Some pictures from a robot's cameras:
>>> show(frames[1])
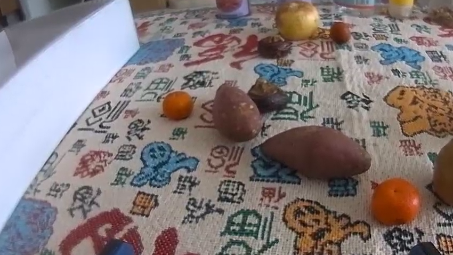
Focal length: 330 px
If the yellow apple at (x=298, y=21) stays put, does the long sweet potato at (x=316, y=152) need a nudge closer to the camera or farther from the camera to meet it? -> farther
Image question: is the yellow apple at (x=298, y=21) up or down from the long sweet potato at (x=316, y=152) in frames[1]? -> up
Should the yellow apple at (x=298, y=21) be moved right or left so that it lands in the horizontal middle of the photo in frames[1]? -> left
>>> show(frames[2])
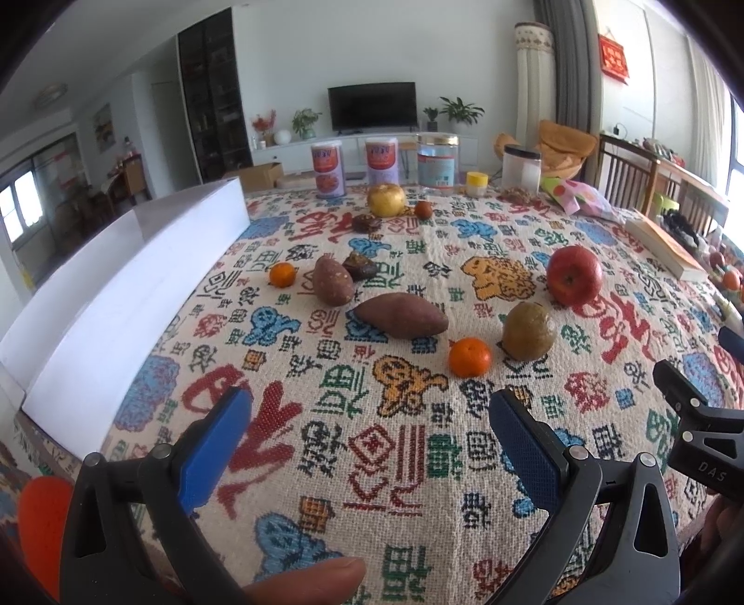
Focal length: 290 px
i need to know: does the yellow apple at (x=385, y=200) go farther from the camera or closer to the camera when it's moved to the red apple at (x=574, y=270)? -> closer
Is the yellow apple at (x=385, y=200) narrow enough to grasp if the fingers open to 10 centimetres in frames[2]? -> yes
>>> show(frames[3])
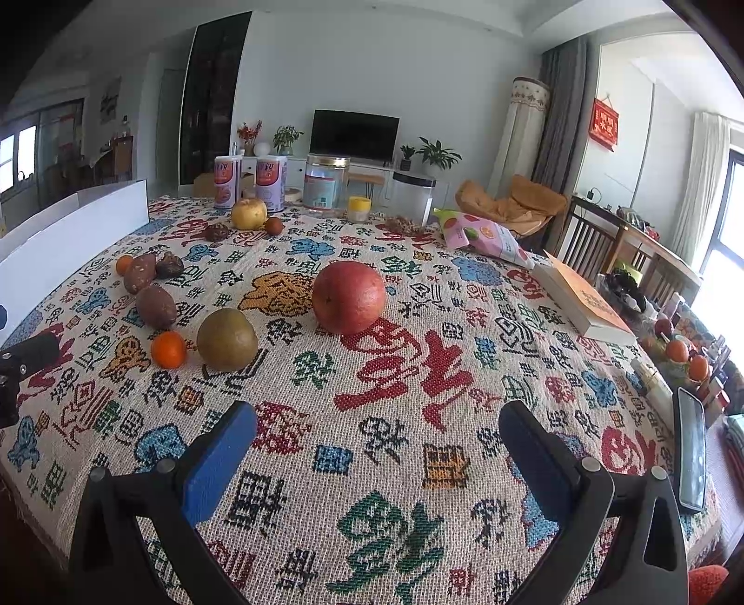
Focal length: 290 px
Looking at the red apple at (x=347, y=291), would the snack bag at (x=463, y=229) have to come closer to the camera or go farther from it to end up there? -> closer
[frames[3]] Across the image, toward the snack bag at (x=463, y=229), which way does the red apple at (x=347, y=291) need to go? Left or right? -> right
